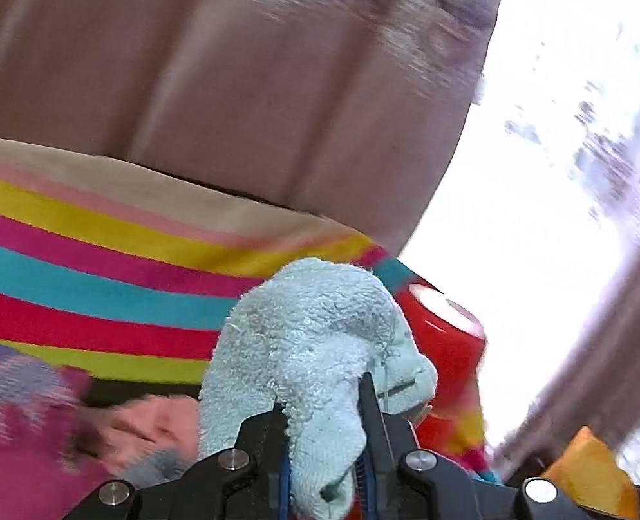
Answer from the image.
For my depth test, please say which of point (425,217) and point (4,224) is the farther object.
Point (425,217)
So how far away from us is point (516,255) in this picture? (Unit: centimetres) Round it.
About 103 centimeters
what depth is point (414,35) at
(Unit: centimetres) Round it.
About 54 centimeters
dist point (516,255) to point (414,35)? (Unit: centimetres) Round it.
About 72 centimeters
